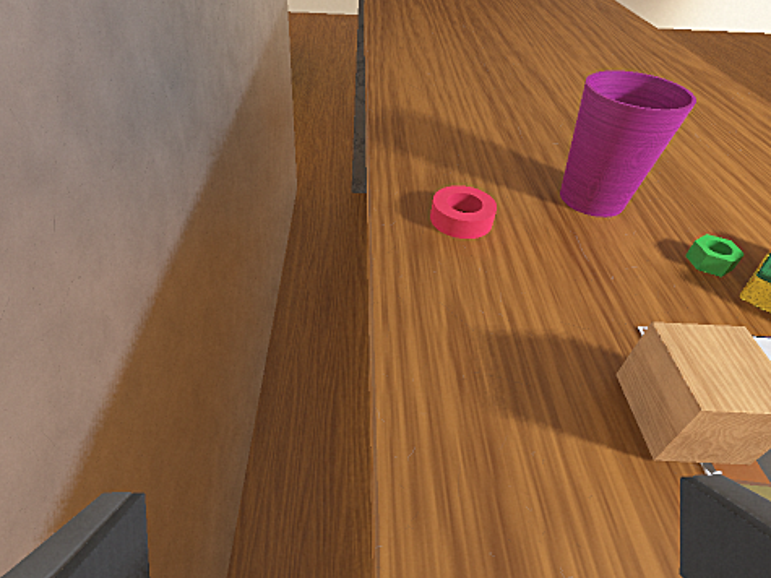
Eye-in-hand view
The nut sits 0.42 m from the gripper's fingertips.
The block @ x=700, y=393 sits 0.23 m from the gripper's fingertips.
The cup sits 0.41 m from the gripper's fingertips.
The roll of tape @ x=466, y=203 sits 0.39 m from the gripper's fingertips.
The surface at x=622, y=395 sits 0.27 m from the gripper's fingertips.
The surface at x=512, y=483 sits 0.20 m from the gripper's fingertips.
